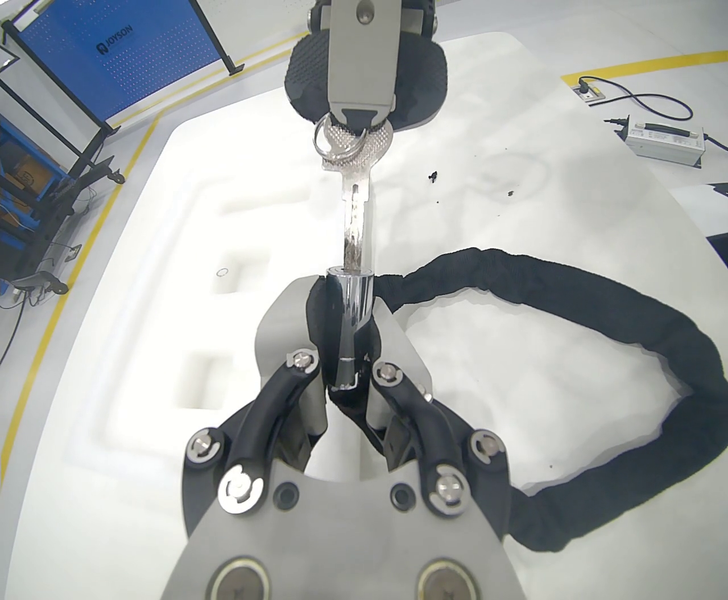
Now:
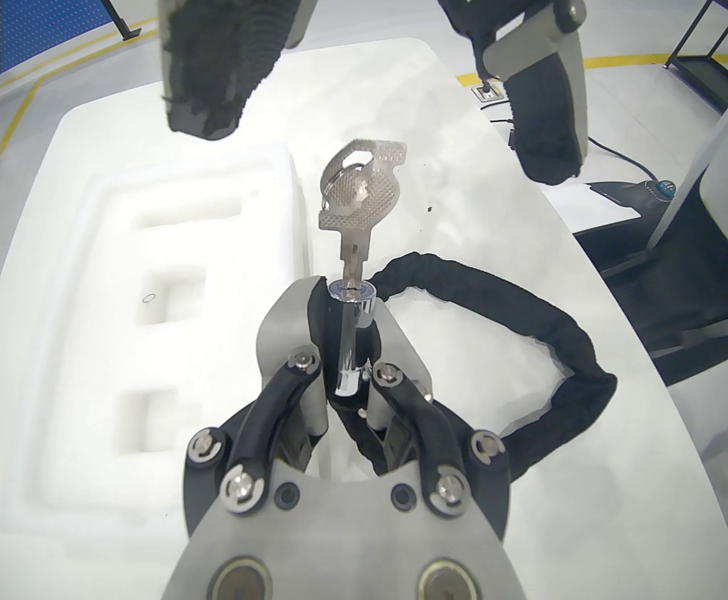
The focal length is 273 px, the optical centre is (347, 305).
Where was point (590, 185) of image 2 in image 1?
[714, 186]
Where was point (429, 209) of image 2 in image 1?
[509, 193]
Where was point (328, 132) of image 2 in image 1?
hidden
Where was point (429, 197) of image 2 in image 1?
[510, 180]
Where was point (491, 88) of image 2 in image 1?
[590, 89]
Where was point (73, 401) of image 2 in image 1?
[148, 358]
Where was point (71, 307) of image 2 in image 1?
[160, 279]
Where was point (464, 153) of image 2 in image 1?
[555, 136]
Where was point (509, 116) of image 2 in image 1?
[617, 116]
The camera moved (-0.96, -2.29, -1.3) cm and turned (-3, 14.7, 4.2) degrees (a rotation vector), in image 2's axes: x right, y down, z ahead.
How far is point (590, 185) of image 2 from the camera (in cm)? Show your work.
Match in image 1: (714, 186)
Lens distortion: too large to triangulate
Estimated depth ≈ 58.7 cm
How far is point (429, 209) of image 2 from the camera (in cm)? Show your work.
Match in image 1: (509, 193)
Lens distortion: small
With the camera's turn undone = (509, 193) rotated by (3, -14.7, -4.2) degrees = (420, 180)
Parallax in y = 180 - 209 = -29 px
Pixels from centre = 180 - 305 = -125 px
Depth = (focal length × move down - pixels from centre × move ahead) / parallax = (273 × (-2.29) - (-125) × (-1.3)) / (-29) = (-625.17 - 162.5) / (-29) = -787.67 / (-29) = 27.2 cm
